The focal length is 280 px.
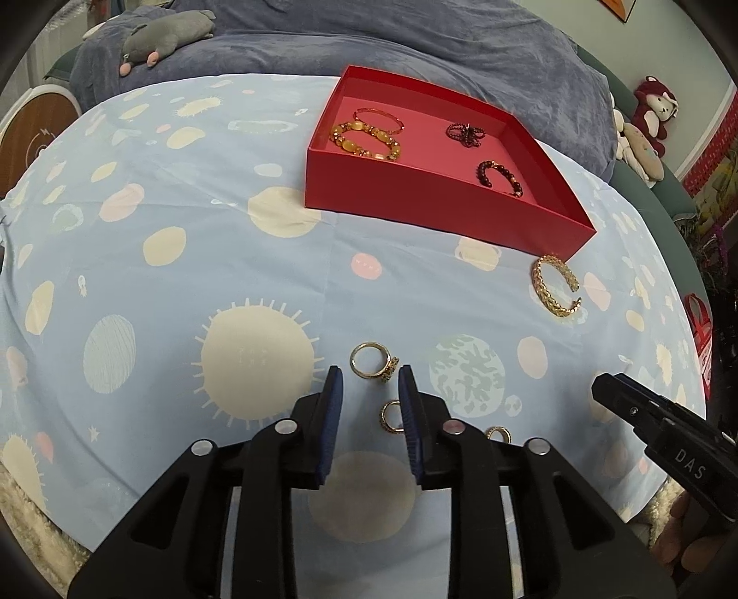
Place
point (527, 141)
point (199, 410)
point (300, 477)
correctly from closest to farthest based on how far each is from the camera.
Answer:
point (300, 477) < point (199, 410) < point (527, 141)

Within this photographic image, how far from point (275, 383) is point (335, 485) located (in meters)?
0.058

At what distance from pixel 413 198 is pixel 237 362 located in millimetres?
145

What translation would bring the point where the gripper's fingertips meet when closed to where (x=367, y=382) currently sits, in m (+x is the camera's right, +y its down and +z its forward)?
(-0.001, 0.007, 0.009)

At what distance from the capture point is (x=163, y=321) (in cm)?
12.9

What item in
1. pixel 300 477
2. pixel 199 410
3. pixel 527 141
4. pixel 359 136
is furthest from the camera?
pixel 527 141

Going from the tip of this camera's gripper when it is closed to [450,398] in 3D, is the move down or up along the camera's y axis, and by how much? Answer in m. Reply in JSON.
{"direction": "down", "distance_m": 0.019}

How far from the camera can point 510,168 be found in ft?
0.975

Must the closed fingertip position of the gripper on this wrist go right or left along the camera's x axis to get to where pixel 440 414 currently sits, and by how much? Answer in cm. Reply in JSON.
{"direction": "right", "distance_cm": 2.4}

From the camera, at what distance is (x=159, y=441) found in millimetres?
99

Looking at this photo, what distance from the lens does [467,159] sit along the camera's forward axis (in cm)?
28.0

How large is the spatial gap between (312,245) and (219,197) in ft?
0.278

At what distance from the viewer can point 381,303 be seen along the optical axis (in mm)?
164

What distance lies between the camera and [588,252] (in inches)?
10.01

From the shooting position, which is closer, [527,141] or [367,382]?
[367,382]

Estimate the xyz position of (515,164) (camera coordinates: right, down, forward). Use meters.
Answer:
(0.191, -0.176, 0.306)

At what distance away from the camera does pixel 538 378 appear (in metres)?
0.161

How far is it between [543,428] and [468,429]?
0.374 ft

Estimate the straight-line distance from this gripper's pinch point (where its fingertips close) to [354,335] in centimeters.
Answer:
2.7

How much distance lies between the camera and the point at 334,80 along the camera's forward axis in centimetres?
33.6

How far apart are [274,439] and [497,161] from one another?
0.363 metres

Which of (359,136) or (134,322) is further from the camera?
(359,136)

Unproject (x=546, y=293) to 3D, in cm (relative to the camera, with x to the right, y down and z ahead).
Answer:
(13.8, -0.5, 19.1)

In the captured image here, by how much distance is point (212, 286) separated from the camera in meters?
0.146

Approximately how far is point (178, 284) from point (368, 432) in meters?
0.135

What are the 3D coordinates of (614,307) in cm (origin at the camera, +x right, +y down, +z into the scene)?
(26.2, 0.9, 22.0)
